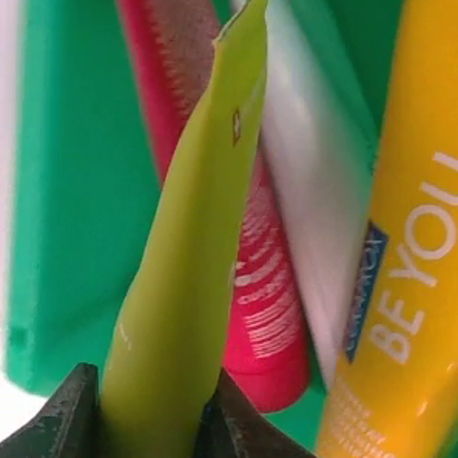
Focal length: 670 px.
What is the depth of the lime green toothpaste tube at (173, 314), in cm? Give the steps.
Actual span ≈ 1.8 cm
Edges: (123, 305), (226, 324)
Span in the image = sqrt((226 - 123)^2 + (324 - 305)^2) = 105 px
Distance from the camera = focal length * actual span / span in the image = 670 * 1.8 / 105 = 11.5 cm
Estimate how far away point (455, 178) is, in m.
0.108
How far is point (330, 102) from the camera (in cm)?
15.0
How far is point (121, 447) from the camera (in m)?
0.119
